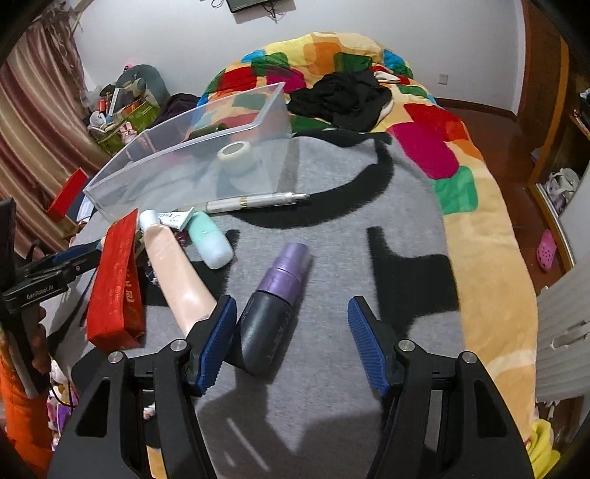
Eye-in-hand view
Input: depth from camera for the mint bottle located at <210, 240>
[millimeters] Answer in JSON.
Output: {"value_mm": 165}
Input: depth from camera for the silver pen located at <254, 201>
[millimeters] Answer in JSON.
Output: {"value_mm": 191}
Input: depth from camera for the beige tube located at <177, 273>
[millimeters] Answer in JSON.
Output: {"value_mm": 152}
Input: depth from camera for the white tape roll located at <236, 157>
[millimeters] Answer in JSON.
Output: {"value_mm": 168}
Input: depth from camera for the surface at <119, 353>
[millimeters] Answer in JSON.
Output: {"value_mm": 61}
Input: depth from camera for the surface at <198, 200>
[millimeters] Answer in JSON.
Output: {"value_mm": 210}
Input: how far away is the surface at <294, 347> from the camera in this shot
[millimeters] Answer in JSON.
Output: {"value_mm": 119}
